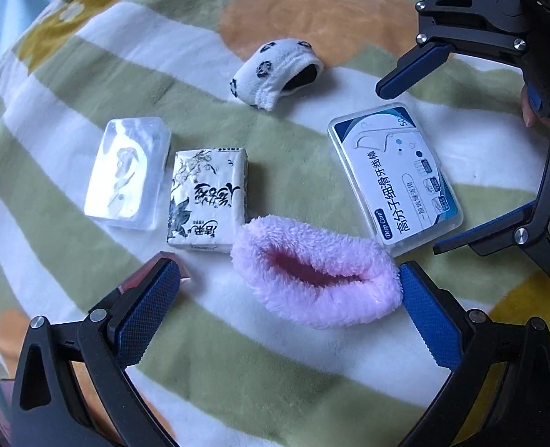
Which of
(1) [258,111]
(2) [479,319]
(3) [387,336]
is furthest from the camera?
(1) [258,111]

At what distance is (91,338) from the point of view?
2.34 inches

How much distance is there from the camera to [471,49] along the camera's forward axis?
0.088 metres

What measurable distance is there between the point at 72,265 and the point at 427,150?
0.307 meters

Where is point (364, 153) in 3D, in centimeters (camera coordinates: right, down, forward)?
(5.7, -4.4, 15.3)

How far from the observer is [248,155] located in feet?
0.603

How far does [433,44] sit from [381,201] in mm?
106

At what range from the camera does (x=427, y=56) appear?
110 millimetres

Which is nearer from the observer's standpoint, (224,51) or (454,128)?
(454,128)

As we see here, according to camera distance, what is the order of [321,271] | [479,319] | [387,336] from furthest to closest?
[387,336] > [321,271] > [479,319]

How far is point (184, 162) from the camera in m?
0.156

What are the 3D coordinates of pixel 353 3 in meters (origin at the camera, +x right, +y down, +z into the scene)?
(0.093, -0.261, 0.213)

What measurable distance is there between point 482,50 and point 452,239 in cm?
11.1

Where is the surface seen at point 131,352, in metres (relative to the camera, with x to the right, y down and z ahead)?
(-0.049, 0.045, 0.070)

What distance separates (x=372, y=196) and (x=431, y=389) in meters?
0.137

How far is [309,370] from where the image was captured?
5.93 inches

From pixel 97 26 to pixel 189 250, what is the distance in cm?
32.3

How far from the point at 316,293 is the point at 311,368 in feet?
0.235

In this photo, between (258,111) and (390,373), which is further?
(258,111)

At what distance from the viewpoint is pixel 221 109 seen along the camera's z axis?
200mm

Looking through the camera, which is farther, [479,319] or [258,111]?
[258,111]

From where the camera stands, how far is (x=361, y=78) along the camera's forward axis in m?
0.185

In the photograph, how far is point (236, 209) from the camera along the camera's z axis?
149 mm
